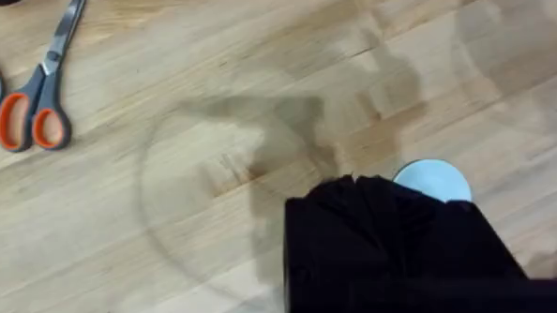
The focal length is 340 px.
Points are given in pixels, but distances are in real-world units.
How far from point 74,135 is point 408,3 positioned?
44.7 cm

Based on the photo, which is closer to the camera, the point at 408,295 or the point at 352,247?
the point at 408,295

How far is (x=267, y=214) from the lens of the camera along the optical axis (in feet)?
1.418

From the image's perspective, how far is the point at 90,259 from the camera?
413mm

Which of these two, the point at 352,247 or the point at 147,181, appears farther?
the point at 147,181

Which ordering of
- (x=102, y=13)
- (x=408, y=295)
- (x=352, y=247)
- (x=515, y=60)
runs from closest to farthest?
1. (x=408, y=295)
2. (x=352, y=247)
3. (x=102, y=13)
4. (x=515, y=60)

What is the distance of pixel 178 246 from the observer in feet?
1.388

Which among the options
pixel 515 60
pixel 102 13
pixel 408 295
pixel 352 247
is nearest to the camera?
pixel 408 295

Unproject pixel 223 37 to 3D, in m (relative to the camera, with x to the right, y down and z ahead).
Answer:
(-0.067, -0.147, 0.421)

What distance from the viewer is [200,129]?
1.382 feet

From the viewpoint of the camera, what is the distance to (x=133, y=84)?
0.412m

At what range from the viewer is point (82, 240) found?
41.2cm

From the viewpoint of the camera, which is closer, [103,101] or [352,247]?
[352,247]

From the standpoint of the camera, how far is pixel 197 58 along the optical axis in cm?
41.8

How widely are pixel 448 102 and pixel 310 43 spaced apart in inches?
7.78

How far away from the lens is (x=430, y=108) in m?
0.449

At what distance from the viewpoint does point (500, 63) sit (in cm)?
45.7

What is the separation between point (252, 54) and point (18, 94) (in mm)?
273

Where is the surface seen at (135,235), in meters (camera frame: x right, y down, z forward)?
(-0.176, 0.097, 0.418)

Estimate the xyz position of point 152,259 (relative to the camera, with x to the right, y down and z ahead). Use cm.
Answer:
(-15.6, 12.7, 42.0)

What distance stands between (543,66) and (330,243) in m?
0.492

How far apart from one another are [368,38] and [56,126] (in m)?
0.396

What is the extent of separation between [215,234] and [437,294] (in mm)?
350
